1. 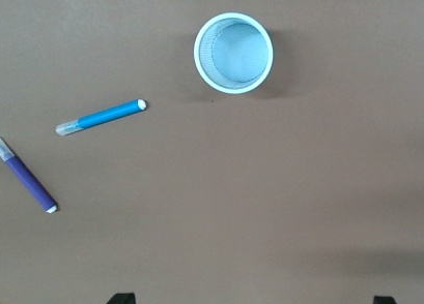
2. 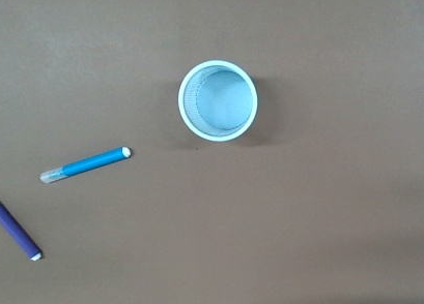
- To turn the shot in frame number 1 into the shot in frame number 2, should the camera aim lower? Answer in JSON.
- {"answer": "no"}
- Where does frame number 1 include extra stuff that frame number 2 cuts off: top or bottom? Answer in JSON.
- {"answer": "bottom"}
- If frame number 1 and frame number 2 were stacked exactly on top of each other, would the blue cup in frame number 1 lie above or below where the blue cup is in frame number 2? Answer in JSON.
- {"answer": "above"}
